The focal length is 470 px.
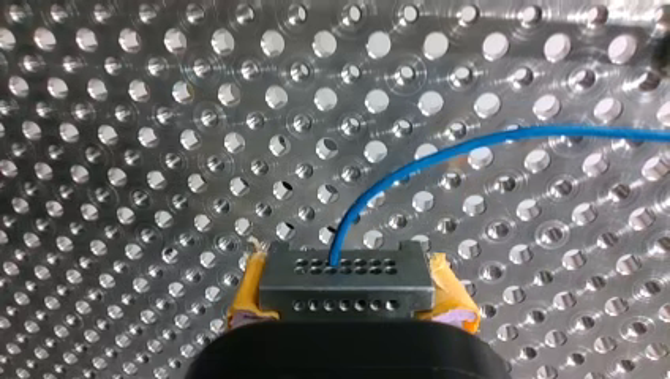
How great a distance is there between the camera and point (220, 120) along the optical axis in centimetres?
19.8

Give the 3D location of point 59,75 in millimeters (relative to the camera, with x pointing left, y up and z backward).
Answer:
(119, 55, -205)

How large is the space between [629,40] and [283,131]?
4.95 inches

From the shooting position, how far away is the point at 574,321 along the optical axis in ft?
0.664

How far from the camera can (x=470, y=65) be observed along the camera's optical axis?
16.8 centimetres

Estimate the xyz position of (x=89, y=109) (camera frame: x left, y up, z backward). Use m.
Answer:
(0.109, 0.041, -0.210)

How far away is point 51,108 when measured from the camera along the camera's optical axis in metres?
0.214

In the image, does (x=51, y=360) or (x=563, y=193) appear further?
(x=51, y=360)

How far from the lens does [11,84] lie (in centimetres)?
21.3

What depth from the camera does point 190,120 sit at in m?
0.201

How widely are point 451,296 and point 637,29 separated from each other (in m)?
0.110

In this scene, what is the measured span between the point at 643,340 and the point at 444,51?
0.480 feet

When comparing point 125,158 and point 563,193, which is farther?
point 125,158

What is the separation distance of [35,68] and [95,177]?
2.07 inches

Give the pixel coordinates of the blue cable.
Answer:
(398, 176)

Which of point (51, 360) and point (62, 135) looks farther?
point (51, 360)

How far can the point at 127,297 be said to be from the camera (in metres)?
0.257

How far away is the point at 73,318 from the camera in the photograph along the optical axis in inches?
10.73
